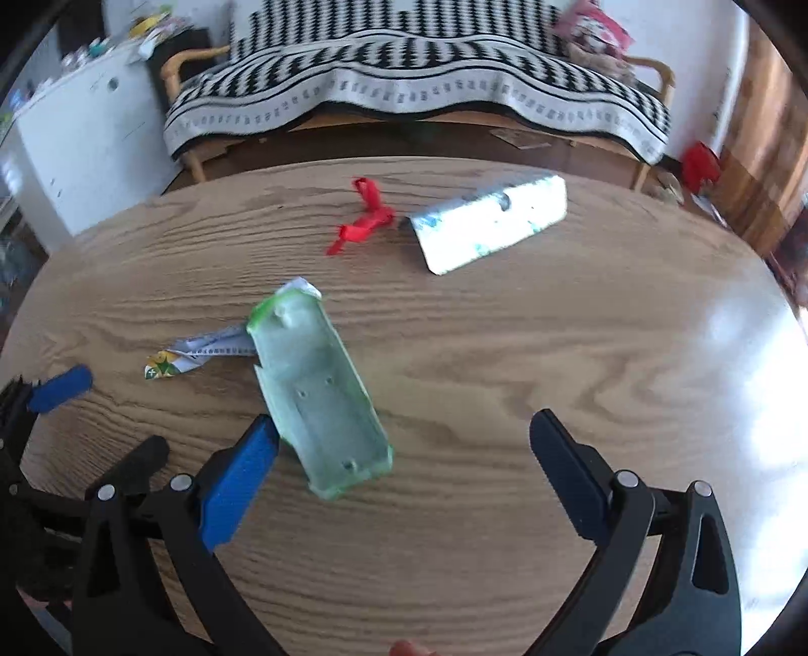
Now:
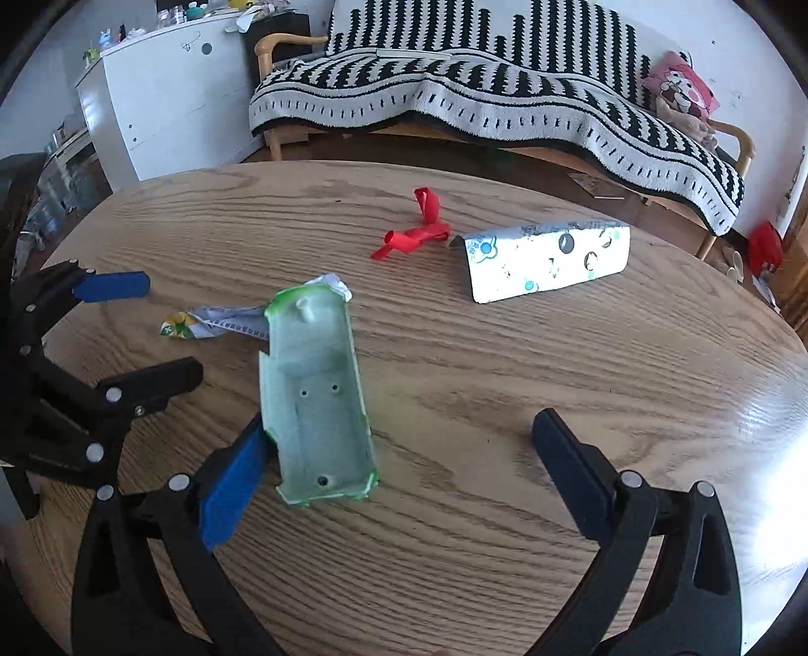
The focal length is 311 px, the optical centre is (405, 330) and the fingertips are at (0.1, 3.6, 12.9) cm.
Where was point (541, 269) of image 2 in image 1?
[487, 232]
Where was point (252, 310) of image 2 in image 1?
[232, 330]
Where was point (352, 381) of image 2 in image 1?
[346, 370]
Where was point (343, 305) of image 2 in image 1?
[317, 304]
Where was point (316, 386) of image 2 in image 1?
[312, 384]
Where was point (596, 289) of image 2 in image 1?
[543, 239]
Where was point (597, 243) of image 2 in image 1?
[533, 197]
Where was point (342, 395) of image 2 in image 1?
[338, 386]
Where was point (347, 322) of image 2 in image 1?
[325, 318]
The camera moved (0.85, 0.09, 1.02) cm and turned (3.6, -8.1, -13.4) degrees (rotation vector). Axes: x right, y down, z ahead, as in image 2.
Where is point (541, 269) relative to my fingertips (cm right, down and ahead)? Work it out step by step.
Match in image 1: (487, 232)
Lens distortion: too large to triangulate
Estimated depth ~ 14.9 cm
Right of the camera ~ 7.0 cm
Down from the camera ~ -3.2 cm
From the fingertips = (right, down, depth) - fingertips = (7.0, -3.2, 14.9) - (0.1, 3.6, 12.9) = (6.9, -6.8, 2.0) cm
Would closing now pinch that exact spot? no
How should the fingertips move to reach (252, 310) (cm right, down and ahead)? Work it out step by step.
Match in image 1: (232, 330)
Lens distortion: too large to triangulate
Estimated depth ~ 13.9 cm
Right of the camera ~ -7.5 cm
Down from the camera ~ -1.0 cm
From the fingertips = (right, down, depth) - fingertips = (-7.5, -1.0, 13.9) - (0.1, 3.6, 12.9) = (-7.6, -4.6, 1.0) cm
Would closing now pinch that exact spot? no
